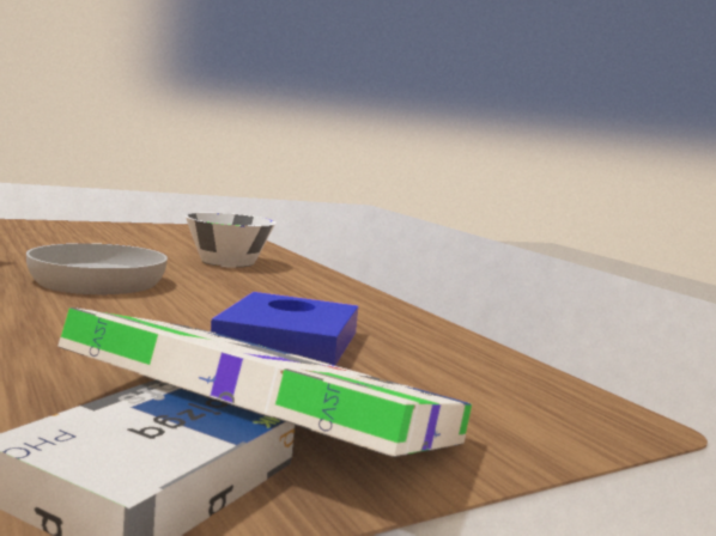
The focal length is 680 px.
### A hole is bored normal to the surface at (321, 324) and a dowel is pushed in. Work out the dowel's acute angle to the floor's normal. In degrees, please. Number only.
0

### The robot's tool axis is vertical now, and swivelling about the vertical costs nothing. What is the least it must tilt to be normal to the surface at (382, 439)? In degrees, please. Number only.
73

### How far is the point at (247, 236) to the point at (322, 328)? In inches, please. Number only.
9

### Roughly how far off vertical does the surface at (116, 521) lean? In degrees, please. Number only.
0

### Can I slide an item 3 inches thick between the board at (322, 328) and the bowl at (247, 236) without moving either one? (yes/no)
Yes

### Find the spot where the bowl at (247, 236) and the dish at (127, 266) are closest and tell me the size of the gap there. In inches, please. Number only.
2

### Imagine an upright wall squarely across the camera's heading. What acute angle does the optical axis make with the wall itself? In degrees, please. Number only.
80

